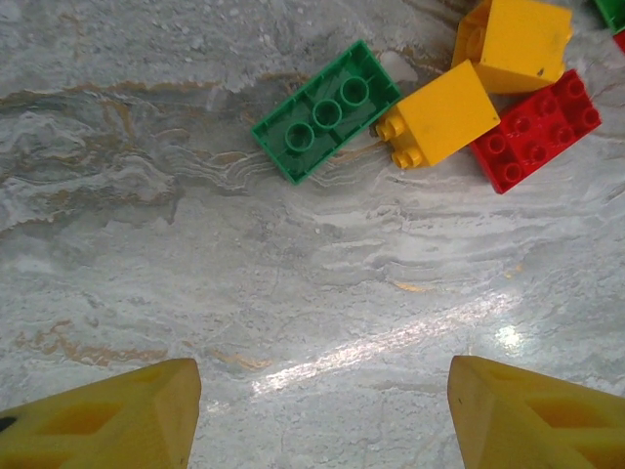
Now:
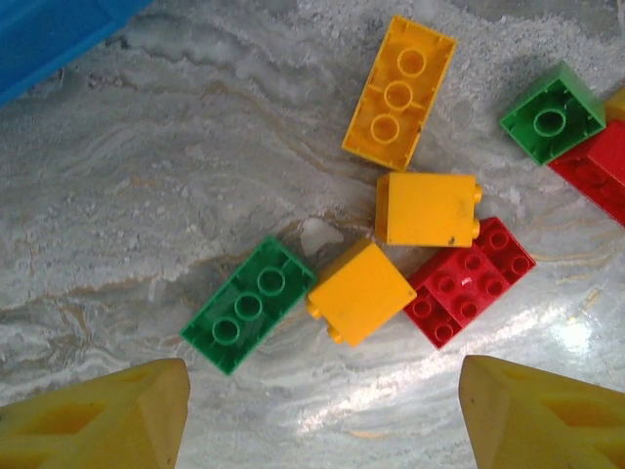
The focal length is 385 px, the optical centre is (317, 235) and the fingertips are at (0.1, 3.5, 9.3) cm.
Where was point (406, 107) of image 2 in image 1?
out of view
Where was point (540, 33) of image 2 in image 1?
out of view
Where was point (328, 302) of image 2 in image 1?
[416, 114]
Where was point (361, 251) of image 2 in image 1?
[455, 67]
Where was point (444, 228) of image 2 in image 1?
[536, 58]
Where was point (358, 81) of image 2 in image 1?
out of view
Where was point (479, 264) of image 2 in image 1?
[554, 110]
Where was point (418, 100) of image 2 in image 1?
out of view
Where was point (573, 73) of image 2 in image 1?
out of view
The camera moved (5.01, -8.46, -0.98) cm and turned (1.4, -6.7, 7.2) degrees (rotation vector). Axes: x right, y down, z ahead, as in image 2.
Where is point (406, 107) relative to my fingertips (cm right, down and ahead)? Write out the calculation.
Same point in image 1: out of view, so can't triangulate
Estimated depth ≈ 17.5 cm
Right of the camera = (x - centre x) · depth / focal length = (406 - 317) · 17.5 / 385 = 4.0 cm
Down from the camera = (y - centre y) · depth / focal length = (107 - 235) · 17.5 / 385 = -5.8 cm
Offset = (right, down, depth) - fingertips = (4.0, -5.8, 17.5) - (0.1, 3.5, 9.3) = (3.9, -9.3, 8.2) cm
Is that point where the fingertips would close? no
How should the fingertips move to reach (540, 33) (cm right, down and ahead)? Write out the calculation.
Same point in image 1: out of view, so can't triangulate
Estimated depth ≈ 19.4 cm
Right of the camera ≈ 11.4 cm
Down from the camera ≈ -10.3 cm
Offset = (right, down, depth) - fingertips = (11.4, -10.3, 19.4) - (0.1, 3.5, 9.3) = (11.3, -13.8, 10.1) cm
Is that point where the fingertips would close? no
